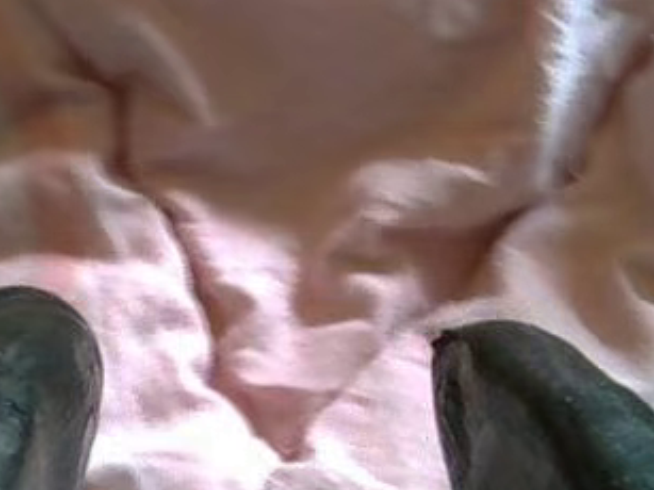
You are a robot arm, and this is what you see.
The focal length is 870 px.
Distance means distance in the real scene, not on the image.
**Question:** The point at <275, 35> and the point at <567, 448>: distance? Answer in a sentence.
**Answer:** It's about 125 millimeters.

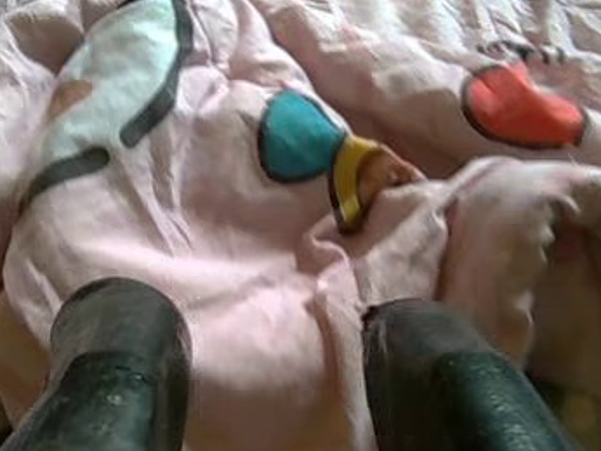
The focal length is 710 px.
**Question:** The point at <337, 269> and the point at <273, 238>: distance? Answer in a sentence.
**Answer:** It's about 36 millimeters.

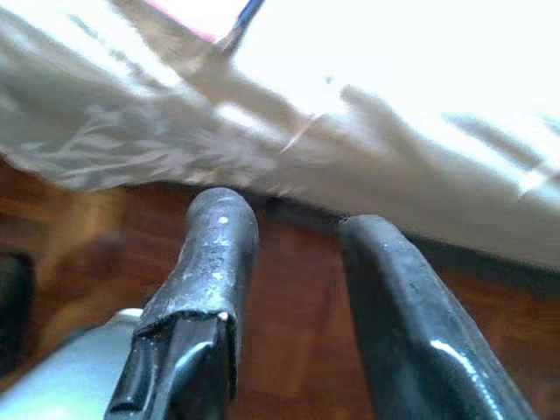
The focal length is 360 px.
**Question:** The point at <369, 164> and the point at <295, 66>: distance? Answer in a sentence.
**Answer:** It's about 116 millimeters.

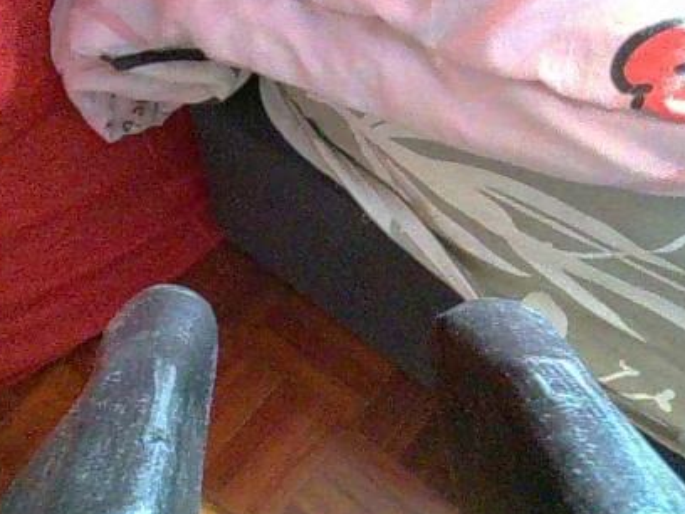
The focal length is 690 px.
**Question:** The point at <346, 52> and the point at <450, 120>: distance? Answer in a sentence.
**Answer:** It's about 58 millimeters.

